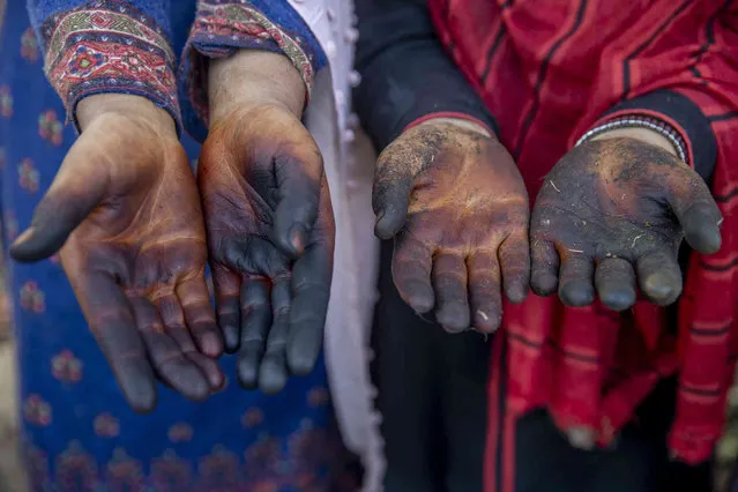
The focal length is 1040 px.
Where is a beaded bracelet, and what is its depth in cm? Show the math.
Position in the image: (640, 124)
Opposite edges: (583, 134), (683, 139)
Apparent size = √((683 − 583)² + (139 − 134)²) = 100 px
Real size ≈ 6.0 cm
Distance from the camera = focal length × real size / apparent size = 1040 × 6.0 / 100 = 62.4 cm
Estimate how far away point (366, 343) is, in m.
0.807
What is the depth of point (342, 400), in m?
0.799
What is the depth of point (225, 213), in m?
0.625
